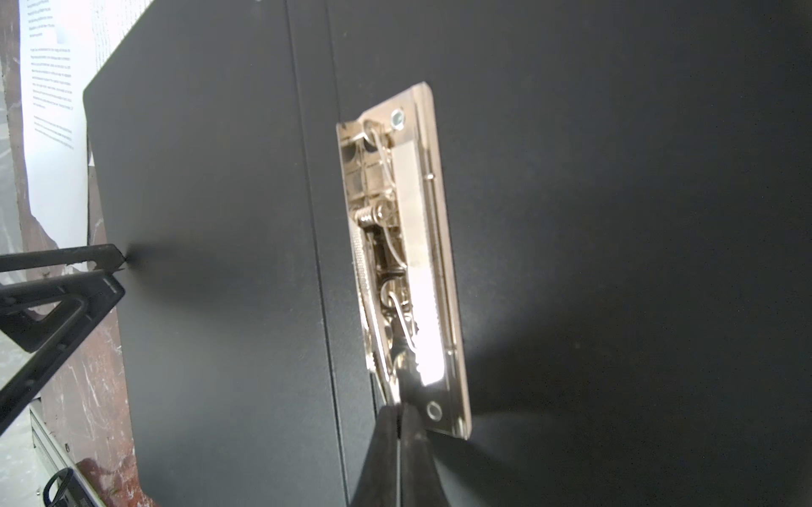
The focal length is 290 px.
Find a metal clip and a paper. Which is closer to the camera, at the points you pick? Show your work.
Metal clip: pixel (387, 143), depth ≈ 9.3 cm
Paper: pixel (72, 32), depth ≈ 23.0 cm
Compare the depths: 9.3 < 23.0
Closer to the camera: metal clip
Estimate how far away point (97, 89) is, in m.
0.21
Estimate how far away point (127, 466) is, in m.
0.26
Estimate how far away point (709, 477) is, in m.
0.06
